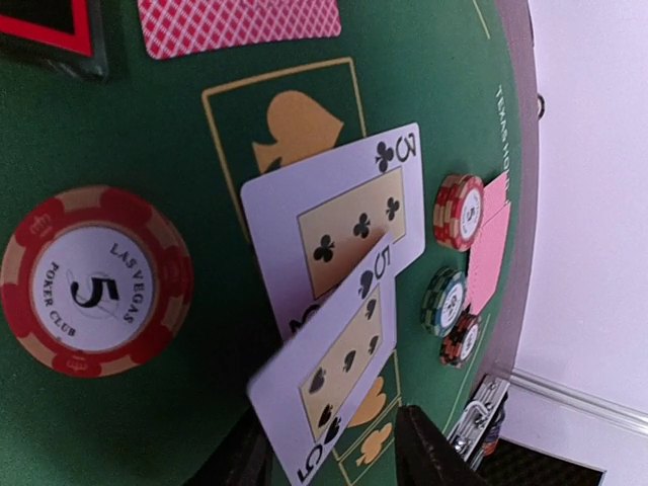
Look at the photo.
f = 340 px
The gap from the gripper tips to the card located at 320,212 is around 7 centimetres.
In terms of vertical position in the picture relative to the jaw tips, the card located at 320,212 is further up.
